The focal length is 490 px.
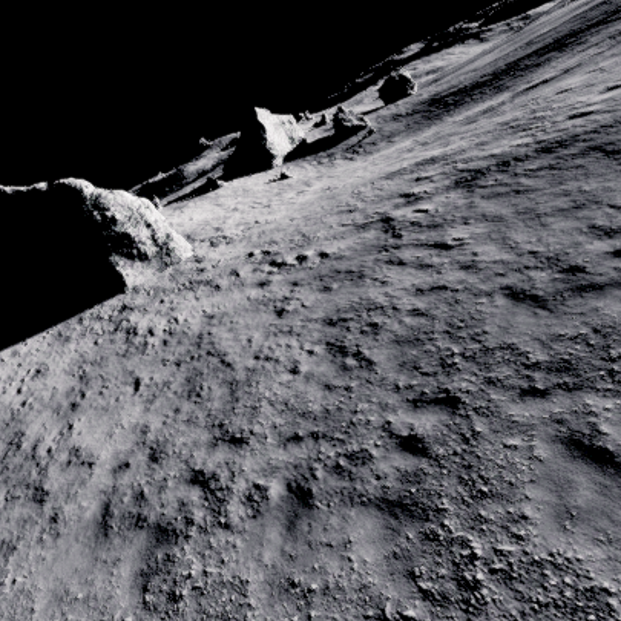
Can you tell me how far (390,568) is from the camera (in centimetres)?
614

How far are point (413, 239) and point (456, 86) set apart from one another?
53.9 metres

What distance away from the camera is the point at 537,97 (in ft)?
93.8

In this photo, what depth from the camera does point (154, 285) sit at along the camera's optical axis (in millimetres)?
22450

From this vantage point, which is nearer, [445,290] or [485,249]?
[445,290]

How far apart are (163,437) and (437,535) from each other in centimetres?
677

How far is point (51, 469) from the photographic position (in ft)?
37.7

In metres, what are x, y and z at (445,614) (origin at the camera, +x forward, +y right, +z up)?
(5.42, 1.43, -3.25)

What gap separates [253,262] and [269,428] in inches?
448

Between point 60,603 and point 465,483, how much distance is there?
260 inches

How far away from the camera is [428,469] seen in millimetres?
7214

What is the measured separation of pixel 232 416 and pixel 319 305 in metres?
4.49

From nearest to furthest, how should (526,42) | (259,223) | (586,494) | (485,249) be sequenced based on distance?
1. (586,494)
2. (485,249)
3. (259,223)
4. (526,42)

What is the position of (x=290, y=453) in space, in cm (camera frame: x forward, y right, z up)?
(882, -38, -253)

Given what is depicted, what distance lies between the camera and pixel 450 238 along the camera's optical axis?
14087 millimetres

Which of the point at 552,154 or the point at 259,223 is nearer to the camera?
the point at 552,154

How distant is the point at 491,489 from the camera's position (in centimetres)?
651

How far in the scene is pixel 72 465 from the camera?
37.2 feet

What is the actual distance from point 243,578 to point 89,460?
6.05 meters

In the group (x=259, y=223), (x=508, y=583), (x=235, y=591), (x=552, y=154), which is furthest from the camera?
(x=259, y=223)

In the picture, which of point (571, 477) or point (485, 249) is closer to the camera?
point (571, 477)

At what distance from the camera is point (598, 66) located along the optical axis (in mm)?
27286

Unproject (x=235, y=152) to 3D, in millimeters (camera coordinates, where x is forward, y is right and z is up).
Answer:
(60174, -9484, 19724)
